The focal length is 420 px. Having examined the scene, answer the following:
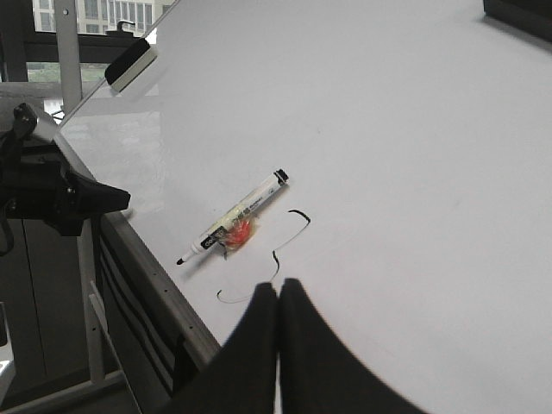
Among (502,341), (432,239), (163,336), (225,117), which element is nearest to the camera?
(502,341)

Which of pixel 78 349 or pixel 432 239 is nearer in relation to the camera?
pixel 432 239

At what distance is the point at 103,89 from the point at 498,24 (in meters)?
0.732

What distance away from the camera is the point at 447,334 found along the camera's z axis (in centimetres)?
27.6

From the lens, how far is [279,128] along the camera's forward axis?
49.3 centimetres

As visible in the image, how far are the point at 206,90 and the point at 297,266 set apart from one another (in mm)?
366

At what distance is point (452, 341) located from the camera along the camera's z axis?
272 millimetres

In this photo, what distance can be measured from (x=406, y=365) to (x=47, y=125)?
1.344 feet

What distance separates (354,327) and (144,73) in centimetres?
65.9

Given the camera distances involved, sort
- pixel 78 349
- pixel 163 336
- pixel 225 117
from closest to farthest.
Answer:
pixel 163 336
pixel 225 117
pixel 78 349

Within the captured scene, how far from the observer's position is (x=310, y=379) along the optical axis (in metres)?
0.068

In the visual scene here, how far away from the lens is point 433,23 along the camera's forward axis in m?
0.451

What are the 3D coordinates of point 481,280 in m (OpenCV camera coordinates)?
(0.134, 0.055, 0.282)

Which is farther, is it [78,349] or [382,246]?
[78,349]

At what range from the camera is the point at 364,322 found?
12.33 inches

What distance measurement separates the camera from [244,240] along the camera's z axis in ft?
1.351

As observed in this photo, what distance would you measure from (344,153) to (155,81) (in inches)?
18.40

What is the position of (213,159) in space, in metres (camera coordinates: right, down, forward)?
(-0.083, -0.048, 0.528)

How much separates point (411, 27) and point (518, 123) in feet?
0.623

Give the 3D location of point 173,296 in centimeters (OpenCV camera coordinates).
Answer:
(-10.6, 9.8, 42.4)

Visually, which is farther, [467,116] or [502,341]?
[467,116]

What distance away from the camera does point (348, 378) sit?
0.225ft

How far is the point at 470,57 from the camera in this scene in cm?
39.8
